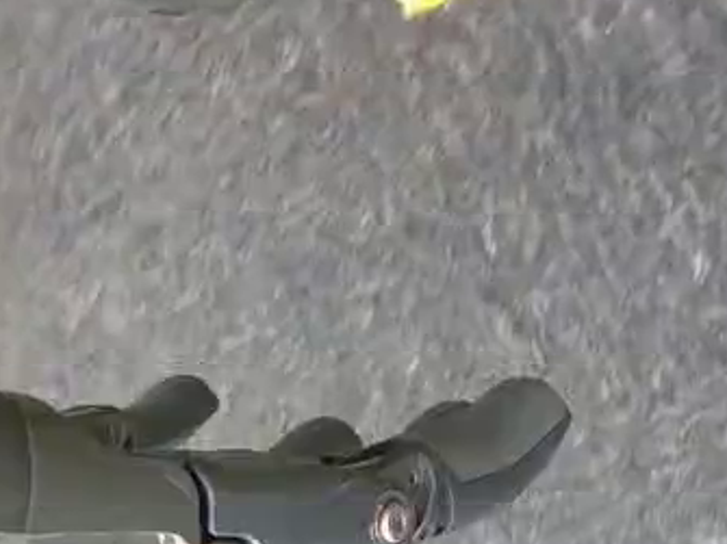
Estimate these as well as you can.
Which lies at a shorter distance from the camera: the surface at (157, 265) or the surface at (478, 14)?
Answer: The surface at (478, 14) is in front.
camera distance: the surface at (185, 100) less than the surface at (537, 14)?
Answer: no
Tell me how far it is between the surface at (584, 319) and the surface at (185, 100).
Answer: Estimated: 41cm.
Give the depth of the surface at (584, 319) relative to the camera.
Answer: Maybe 69cm.
